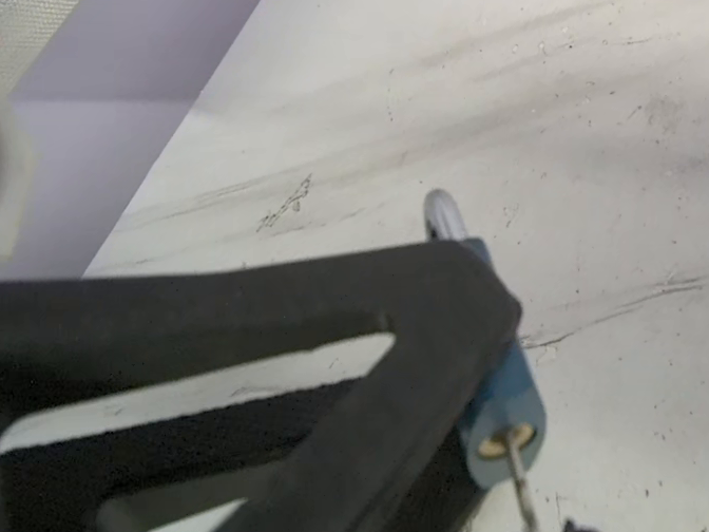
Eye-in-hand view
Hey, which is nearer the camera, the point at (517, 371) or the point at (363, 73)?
point at (517, 371)
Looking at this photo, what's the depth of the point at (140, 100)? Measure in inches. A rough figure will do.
25
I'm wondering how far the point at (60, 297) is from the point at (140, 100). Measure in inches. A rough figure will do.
23
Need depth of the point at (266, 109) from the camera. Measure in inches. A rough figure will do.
22
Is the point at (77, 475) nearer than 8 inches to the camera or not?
Yes.
